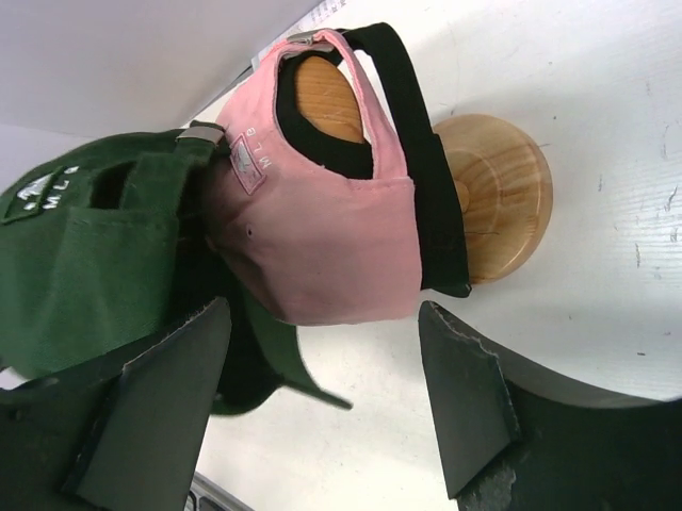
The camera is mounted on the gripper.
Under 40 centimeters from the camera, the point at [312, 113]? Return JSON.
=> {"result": true}
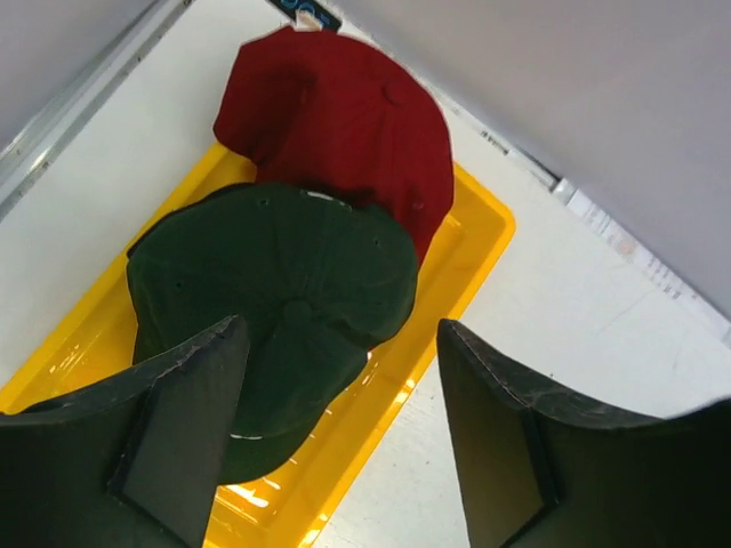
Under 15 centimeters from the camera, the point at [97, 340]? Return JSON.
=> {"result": false}
